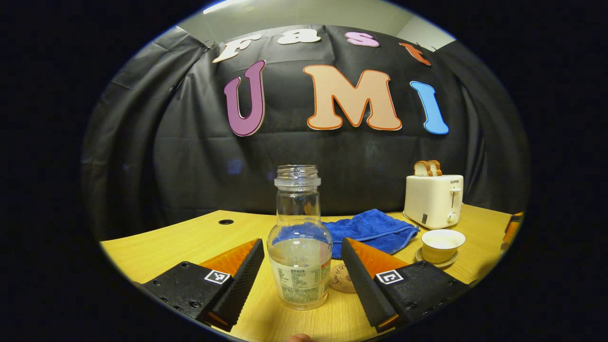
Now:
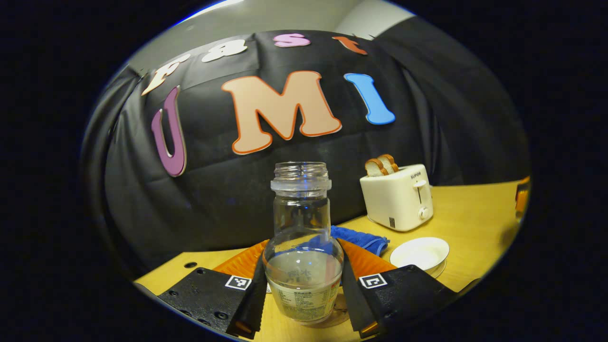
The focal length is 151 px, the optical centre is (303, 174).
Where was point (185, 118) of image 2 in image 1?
[265, 88]
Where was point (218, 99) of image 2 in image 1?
[297, 79]
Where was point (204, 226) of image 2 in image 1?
[258, 185]
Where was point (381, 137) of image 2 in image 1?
[432, 145]
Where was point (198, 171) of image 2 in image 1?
[267, 135]
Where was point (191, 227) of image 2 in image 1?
[244, 184]
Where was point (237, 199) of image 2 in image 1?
hidden
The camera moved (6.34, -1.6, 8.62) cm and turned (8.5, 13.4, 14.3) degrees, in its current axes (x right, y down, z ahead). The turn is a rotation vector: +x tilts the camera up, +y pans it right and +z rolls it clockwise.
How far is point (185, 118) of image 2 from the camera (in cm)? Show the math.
Match in image 1: (265, 88)
Lens distortion: too large to triangulate
Depth by eye ≈ 35.8 cm
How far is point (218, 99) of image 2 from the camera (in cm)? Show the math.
Match in image 1: (297, 79)
Lens distortion: too large to triangulate
Depth by eye ≈ 38.0 cm
